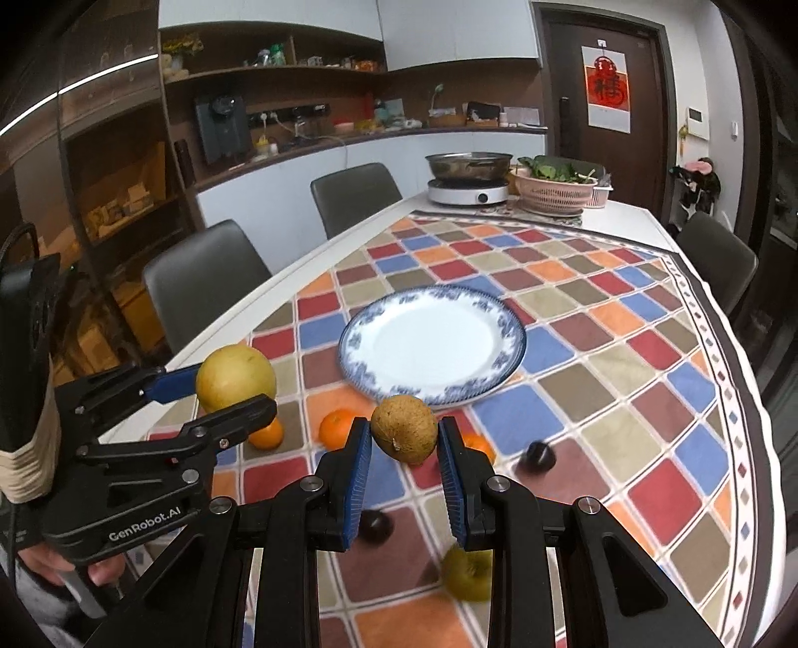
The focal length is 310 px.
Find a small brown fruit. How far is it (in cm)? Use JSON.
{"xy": [405, 428], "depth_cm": 10.9}
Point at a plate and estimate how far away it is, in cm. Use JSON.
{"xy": [513, 338], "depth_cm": 33.2}
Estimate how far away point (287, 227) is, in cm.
114.0
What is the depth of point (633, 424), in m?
0.23
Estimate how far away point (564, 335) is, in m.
0.34
